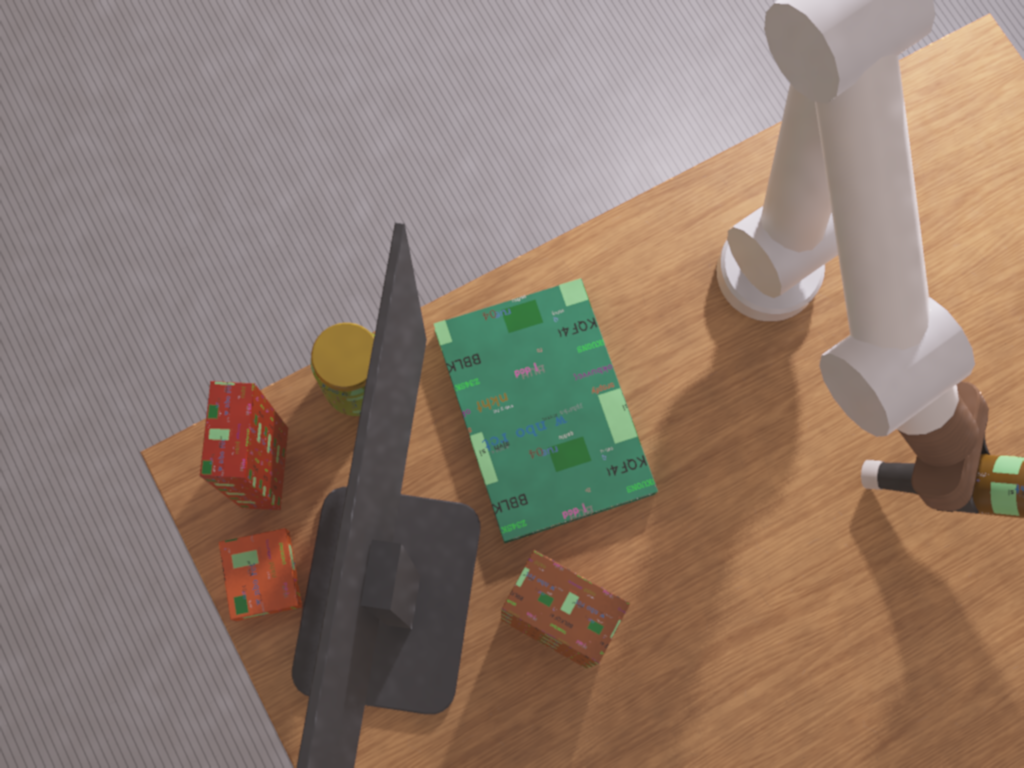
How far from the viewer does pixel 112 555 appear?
6.662 feet

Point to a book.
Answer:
(544, 410)

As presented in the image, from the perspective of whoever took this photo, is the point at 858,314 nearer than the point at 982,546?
Yes

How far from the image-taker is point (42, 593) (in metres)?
2.014

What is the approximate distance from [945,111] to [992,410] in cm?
35.9

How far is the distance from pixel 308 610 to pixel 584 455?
330 mm

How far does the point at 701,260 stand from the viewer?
140.2cm

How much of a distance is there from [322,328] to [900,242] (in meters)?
1.298

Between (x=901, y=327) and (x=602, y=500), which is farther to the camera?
(x=602, y=500)

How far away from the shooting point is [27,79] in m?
2.241

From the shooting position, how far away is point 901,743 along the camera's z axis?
127.4cm

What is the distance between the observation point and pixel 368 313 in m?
2.139

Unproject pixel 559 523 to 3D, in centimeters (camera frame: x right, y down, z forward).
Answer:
(5.0, 14.8, 132.1)

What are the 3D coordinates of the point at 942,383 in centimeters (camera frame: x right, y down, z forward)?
(36.2, 0.0, 104.6)

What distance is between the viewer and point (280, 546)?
50.71 inches

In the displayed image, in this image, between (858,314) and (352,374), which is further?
(352,374)

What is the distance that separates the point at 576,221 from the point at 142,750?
3.708 ft

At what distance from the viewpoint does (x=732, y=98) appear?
2249 mm
